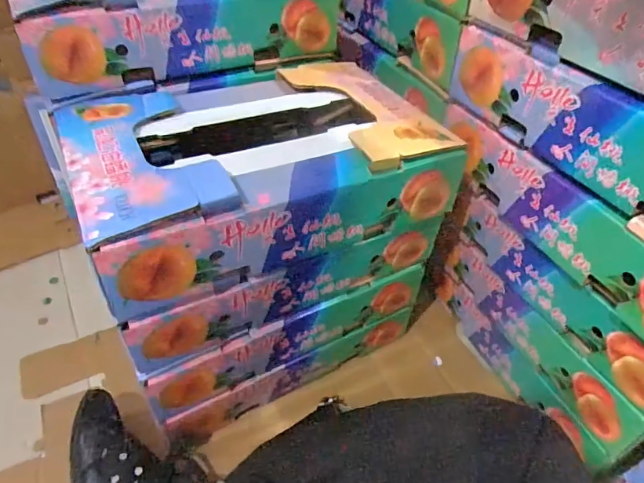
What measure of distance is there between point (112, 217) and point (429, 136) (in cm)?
33.8

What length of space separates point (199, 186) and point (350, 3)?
533 mm

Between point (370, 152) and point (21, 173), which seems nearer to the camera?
point (370, 152)

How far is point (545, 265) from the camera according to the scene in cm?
55.3

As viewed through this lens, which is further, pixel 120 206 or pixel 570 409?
pixel 570 409

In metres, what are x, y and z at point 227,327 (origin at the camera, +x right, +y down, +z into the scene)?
(-0.105, 0.096, 0.518)

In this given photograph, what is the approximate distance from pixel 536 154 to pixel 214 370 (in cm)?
44.1

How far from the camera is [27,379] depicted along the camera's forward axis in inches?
26.91

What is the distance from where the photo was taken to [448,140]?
511 mm

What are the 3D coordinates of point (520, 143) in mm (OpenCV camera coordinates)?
(220, -109, 515)

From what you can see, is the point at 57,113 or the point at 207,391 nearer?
the point at 57,113

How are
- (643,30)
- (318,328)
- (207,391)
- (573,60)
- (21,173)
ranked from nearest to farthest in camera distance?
(643,30), (573,60), (207,391), (318,328), (21,173)

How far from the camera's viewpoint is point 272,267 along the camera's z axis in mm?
483

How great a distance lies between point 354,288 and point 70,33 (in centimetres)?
44.3

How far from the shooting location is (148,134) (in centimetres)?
49.0

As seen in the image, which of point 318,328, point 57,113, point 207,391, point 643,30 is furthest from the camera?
point 318,328

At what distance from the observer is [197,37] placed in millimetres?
583

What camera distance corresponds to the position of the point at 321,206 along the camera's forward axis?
46.0 cm

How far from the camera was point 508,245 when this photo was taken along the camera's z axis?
1.962 feet

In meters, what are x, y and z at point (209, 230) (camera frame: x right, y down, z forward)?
(-0.100, -0.010, 0.409)

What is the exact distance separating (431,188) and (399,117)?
97 millimetres

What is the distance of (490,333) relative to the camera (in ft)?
2.379

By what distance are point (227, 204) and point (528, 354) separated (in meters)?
0.478
